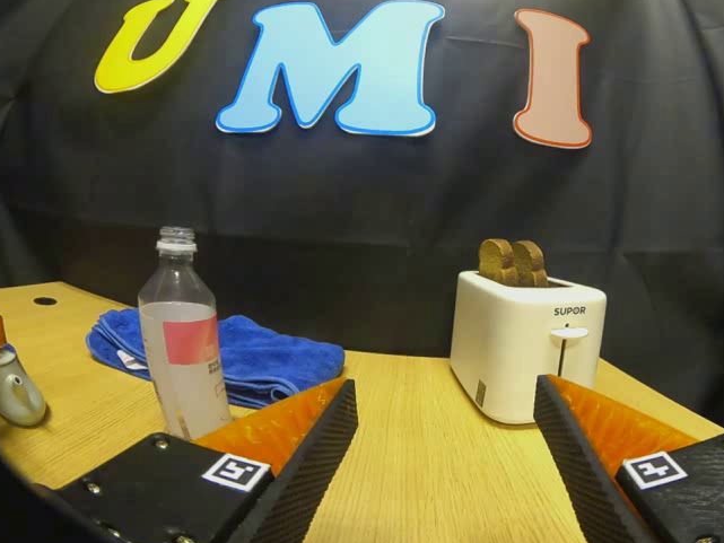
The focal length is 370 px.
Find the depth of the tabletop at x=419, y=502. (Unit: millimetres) 217 millimetres
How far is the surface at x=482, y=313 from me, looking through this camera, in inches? 14.4 inches
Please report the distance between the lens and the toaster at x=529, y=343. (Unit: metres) 0.295 metres
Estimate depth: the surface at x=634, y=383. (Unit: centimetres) 37.3 centimetres
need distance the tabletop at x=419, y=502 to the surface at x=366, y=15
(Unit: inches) 29.1 inches
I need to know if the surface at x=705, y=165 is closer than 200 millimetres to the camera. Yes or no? no
